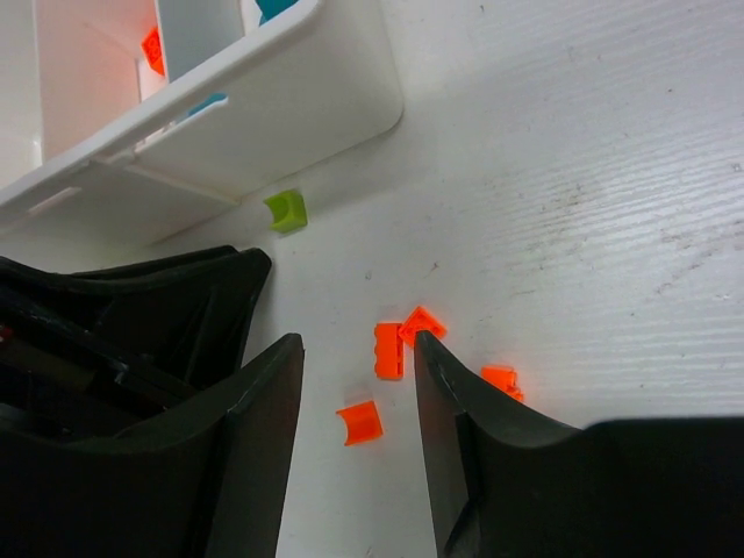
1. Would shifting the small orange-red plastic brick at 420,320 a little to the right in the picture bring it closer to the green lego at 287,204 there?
no
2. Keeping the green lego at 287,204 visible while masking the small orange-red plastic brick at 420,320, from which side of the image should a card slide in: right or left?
right
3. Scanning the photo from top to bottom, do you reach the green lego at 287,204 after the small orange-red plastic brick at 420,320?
no
